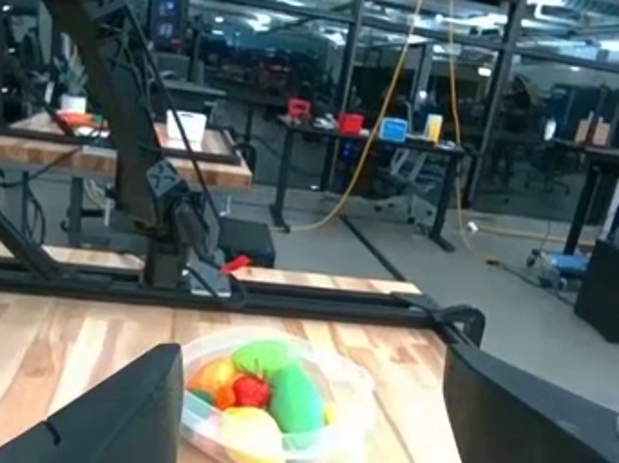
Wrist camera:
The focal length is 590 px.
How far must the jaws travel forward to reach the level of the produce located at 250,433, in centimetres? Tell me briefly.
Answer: That'd be 27.0 cm.
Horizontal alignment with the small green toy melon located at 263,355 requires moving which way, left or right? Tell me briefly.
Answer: Left, no doubt.
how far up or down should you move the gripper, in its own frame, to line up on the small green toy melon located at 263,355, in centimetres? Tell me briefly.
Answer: Shift 20.7 cm down.
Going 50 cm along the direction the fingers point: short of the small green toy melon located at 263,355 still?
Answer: No
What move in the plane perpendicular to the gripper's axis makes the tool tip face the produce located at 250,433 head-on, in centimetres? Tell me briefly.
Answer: Jog 3.0 cm left and 21.1 cm down.
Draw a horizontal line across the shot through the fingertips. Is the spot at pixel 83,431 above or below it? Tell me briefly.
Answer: The spot at pixel 83,431 appears below the fingertips in the shot.
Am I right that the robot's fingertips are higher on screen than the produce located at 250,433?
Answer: Yes.
